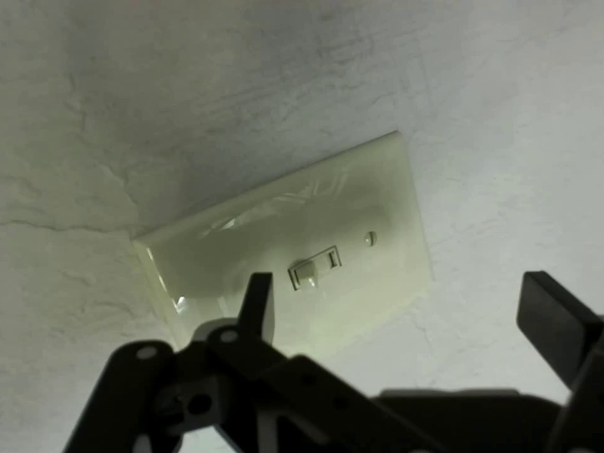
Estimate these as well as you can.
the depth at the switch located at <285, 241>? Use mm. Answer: 189
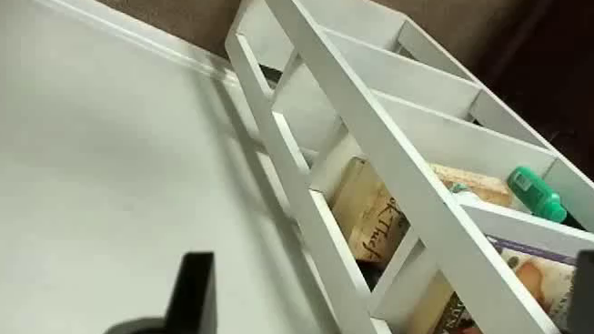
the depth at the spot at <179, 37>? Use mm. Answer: 1308
